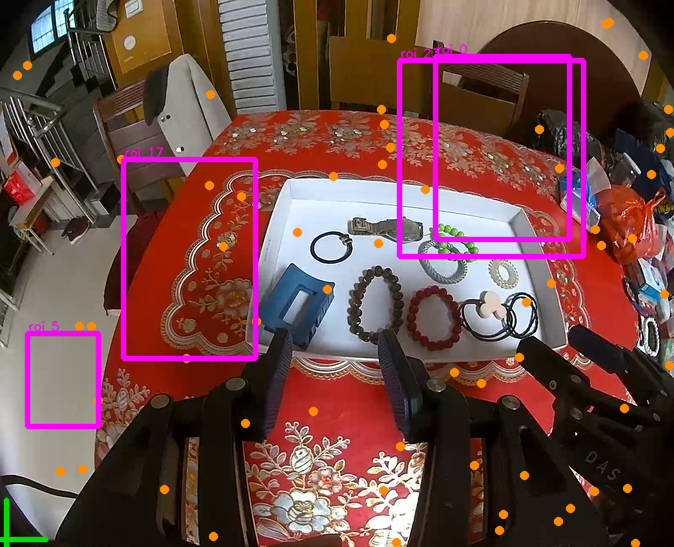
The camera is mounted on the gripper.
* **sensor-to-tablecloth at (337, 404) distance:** 0.207 meters
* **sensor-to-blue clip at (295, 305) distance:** 0.251 meters
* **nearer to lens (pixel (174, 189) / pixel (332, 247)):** pixel (332, 247)
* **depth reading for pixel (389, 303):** 0.251 meters
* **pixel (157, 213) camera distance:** 0.766 meters
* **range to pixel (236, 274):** 0.272 meters
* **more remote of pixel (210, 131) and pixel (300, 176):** pixel (210, 131)
